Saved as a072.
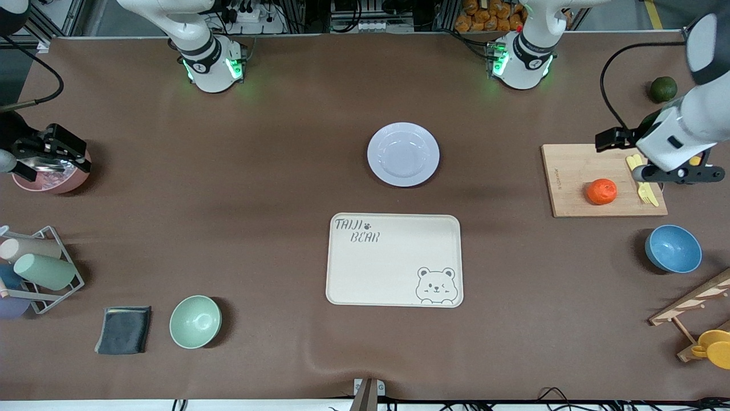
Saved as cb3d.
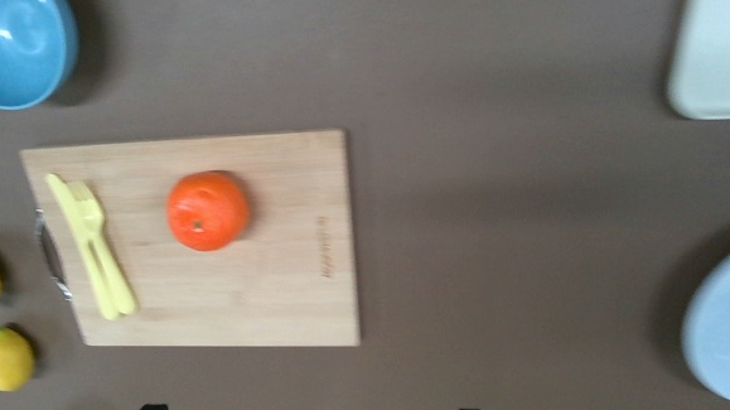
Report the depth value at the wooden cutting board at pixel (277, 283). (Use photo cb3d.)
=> Around 52.9 cm
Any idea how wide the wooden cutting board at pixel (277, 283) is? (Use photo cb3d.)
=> Around 32.8 cm
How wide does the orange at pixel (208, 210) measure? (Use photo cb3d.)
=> Around 7.6 cm
